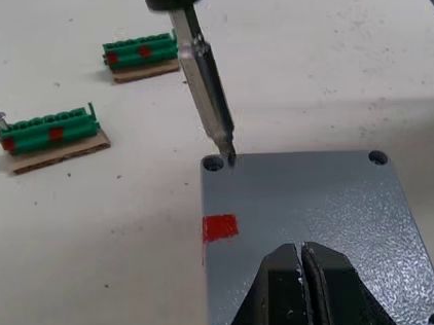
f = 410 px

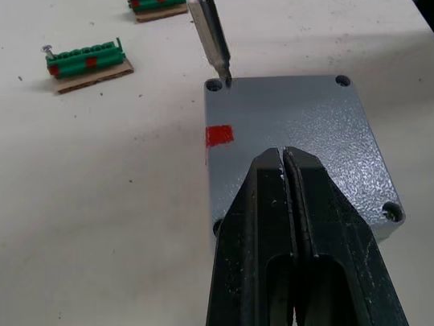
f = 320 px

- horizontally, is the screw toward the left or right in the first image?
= left
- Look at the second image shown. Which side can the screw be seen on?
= left
